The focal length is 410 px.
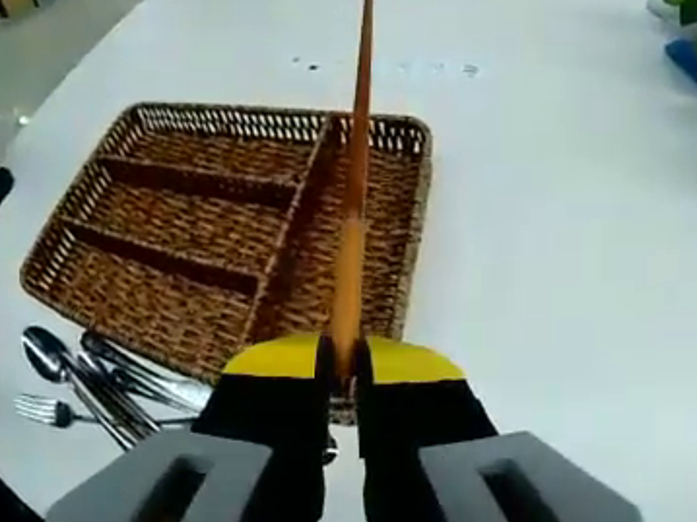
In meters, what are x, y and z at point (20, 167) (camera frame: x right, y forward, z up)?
(-0.499, 0.466, 0.107)

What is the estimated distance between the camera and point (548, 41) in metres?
0.459

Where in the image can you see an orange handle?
[356, 175]

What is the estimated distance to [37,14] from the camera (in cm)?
298.2

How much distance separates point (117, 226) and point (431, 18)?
1.651ft

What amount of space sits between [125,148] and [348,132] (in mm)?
271

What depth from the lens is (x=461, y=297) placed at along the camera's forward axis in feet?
1.057

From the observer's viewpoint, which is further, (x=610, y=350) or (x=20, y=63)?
(x=20, y=63)

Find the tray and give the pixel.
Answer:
[162,243]

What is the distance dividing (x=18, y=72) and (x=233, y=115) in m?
3.483

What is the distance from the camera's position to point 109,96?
516mm

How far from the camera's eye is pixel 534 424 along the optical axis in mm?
262

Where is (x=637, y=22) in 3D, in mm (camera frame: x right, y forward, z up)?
(492, 467, 355)

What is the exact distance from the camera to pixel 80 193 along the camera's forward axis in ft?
1.226

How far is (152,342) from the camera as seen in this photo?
1.056ft

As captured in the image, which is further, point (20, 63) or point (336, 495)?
point (20, 63)

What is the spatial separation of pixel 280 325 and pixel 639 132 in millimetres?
437

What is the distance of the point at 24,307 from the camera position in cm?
35.4
